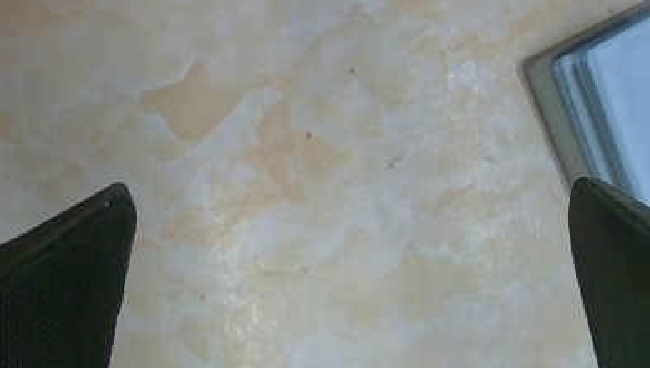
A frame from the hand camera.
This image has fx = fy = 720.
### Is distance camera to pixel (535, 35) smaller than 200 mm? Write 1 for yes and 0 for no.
0

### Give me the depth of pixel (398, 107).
around 318 mm

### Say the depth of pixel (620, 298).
around 119 mm

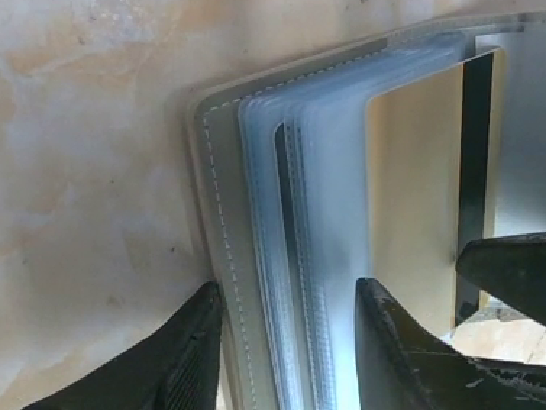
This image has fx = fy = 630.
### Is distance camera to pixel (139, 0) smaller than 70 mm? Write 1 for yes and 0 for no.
0

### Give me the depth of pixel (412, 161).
around 159 mm

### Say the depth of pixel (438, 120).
around 161 mm

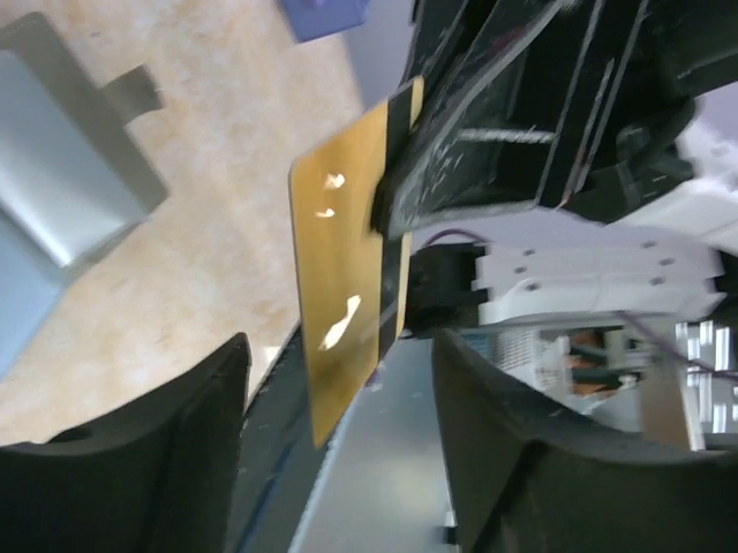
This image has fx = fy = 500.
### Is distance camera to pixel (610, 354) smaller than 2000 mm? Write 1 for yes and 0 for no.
1

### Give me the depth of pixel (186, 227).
around 332 mm

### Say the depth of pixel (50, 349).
around 232 mm

